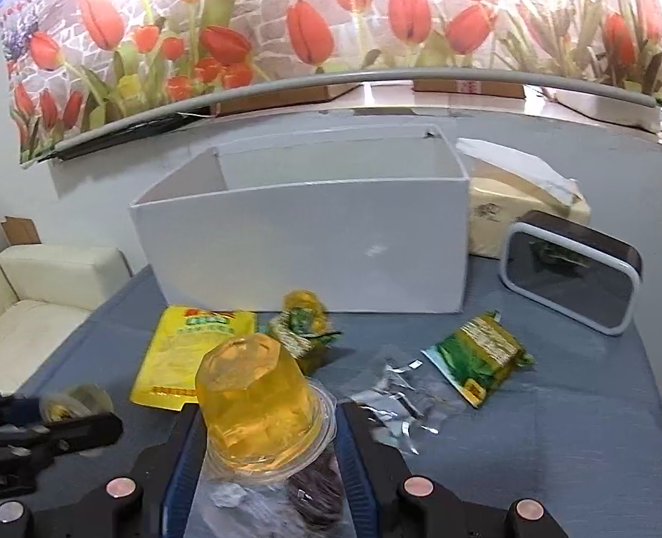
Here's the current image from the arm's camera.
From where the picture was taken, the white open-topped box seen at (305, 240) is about 304 millimetres away.
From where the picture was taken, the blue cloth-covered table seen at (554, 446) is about 199 millimetres away.
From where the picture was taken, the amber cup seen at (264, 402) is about 98 millimetres away.
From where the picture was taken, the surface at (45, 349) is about 738 millimetres away.
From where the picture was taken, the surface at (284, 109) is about 618 millimetres away.
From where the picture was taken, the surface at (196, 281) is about 343 millimetres away.
